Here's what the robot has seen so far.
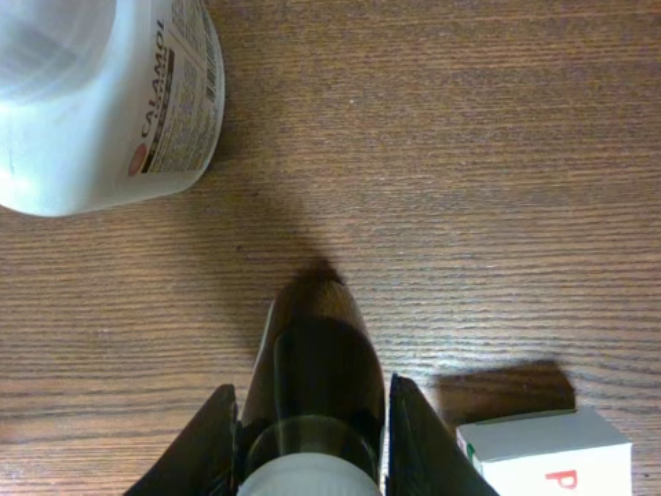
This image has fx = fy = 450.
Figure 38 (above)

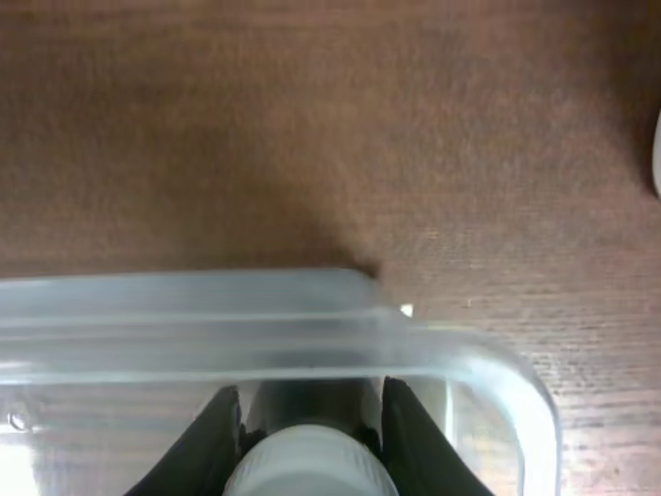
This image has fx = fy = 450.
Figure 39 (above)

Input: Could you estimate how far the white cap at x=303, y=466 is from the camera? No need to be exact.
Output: about 7 cm
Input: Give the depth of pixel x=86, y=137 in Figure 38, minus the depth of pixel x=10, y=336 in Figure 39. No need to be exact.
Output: -10 cm
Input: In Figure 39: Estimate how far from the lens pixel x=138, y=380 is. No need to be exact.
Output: about 17 cm
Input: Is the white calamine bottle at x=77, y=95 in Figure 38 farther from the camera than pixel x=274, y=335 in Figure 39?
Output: no
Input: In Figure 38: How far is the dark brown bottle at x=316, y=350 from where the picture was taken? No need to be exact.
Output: about 10 cm
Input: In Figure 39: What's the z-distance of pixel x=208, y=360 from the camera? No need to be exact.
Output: about 17 cm
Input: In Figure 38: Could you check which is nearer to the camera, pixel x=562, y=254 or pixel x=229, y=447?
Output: pixel x=229, y=447
